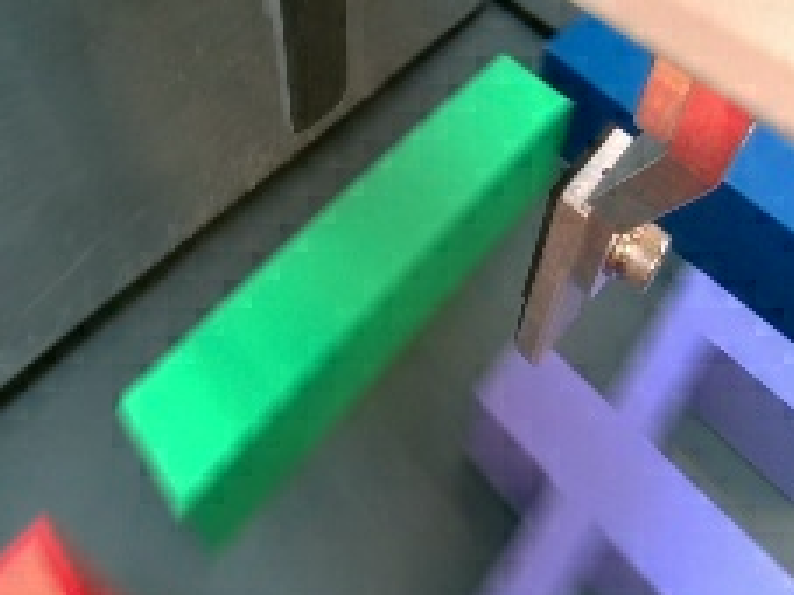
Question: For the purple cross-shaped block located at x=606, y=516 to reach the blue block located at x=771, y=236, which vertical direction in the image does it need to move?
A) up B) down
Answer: A)

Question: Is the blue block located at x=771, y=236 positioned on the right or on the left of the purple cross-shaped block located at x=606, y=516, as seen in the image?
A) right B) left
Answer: A)

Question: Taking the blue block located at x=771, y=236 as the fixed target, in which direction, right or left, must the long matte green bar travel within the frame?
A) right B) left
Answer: A)

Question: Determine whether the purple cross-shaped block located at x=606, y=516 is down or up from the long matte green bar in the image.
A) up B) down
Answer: B)

